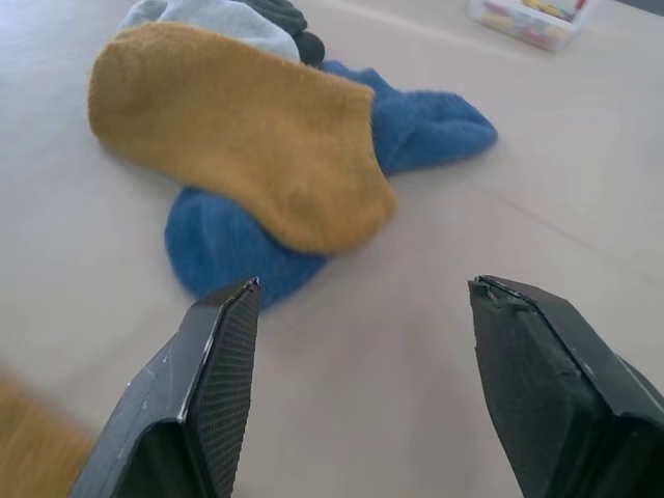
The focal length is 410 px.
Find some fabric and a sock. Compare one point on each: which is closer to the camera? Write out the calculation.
Fabric: at (261, 130), depth ≈ 19.9 cm
Sock: at (309, 46), depth ≈ 25.0 cm
Depths: 19.9 < 25.0
Closer: fabric
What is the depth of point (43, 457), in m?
0.118
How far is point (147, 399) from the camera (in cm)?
6.0
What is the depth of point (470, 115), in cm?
25.1
